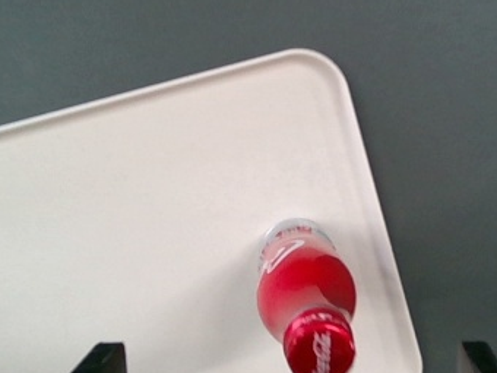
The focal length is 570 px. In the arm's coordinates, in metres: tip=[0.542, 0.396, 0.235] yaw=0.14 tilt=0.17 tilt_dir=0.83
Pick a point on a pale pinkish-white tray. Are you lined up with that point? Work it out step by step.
Pale pinkish-white tray: at (69, 245)
Spot straight below the gripper: (269, 252)
Error right in the picture: about -0.132 m
Error up in the picture: about -0.005 m
Picture right, in the arm's axes = (cos(yaw), sin(yaw)) = (cos(0.14), sin(0.14)) = (0.990, 0.140)
Picture up, in the arm's axes = (-sin(yaw), cos(yaw)) = (-0.140, 0.990)
Move = error right * picture right + error up * picture up = -0.132 * (0.990, 0.140) + (-0.005) * (-0.140, 0.990) = (-0.130, -0.023) m
Goal = tip + move = (0.542, 0.396) + (-0.130, -0.023) = (0.412, 0.373) m
Distance to move = sqrt((-0.130)^2 + (-0.023)^2) = 0.132 m
Lined up (within 0.02 m)? 0.132 >= 0.02, so no
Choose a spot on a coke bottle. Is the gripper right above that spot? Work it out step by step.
Coke bottle: at (306, 306)
Spot straight below the gripper: (269, 252)
Error right in the picture: about 0.012 m
Error up in the picture: about -0.010 m
Picture right, in the arm's axes = (cos(yaw), sin(yaw)) = (cos(0.14), sin(0.14)) = (0.990, 0.140)
Picture up, in the arm's axes = (-sin(yaw), cos(yaw)) = (-0.140, 0.990)
Move = error right * picture right + error up * picture up = 0.012 * (0.990, 0.140) + (-0.010) * (-0.140, 0.990) = (0.013, -0.008) m
Goal = tip + move = (0.542, 0.396) + (0.013, -0.008) = (0.555, 0.388) m
Distance to move = sqrt(0.013^2 + (-0.008)^2) = 0.015 m
Lined up (within 0.02 m)? 0.015 < 0.02, so yes
